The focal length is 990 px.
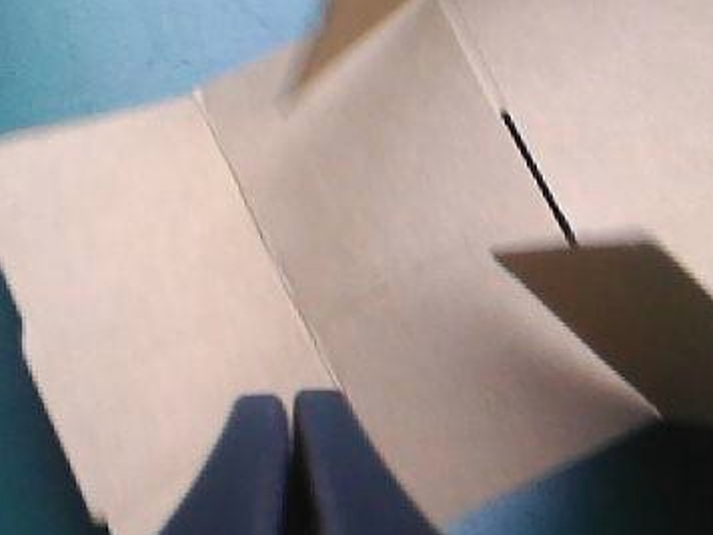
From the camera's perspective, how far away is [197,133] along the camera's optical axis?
0.363 metres

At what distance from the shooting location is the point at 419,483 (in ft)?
1.182

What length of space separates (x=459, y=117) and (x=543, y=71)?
0.039 m

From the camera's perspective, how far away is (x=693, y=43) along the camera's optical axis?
1.309 ft

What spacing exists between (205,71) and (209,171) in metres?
0.046

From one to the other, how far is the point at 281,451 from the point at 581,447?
29.3cm

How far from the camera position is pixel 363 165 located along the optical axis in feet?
1.220

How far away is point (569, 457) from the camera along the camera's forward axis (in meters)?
0.368

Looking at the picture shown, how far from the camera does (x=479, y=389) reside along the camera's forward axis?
36.8 centimetres

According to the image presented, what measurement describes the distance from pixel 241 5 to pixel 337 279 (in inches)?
4.62

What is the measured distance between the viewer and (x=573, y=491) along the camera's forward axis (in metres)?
0.379

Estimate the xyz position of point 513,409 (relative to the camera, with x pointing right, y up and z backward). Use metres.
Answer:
(0.057, -0.051, -0.370)

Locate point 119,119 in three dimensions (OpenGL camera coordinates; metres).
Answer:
(-0.086, 0.054, -0.353)

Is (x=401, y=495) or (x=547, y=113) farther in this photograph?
(x=547, y=113)

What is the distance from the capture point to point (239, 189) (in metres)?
0.364

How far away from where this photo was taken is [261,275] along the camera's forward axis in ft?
1.173

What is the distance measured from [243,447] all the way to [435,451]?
0.269m

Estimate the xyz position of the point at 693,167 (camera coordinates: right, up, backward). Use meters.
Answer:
(0.129, 0.039, -0.391)

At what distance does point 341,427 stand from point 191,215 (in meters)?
0.256

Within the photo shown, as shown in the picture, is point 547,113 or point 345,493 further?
point 547,113

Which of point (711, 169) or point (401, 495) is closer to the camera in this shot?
point (401, 495)
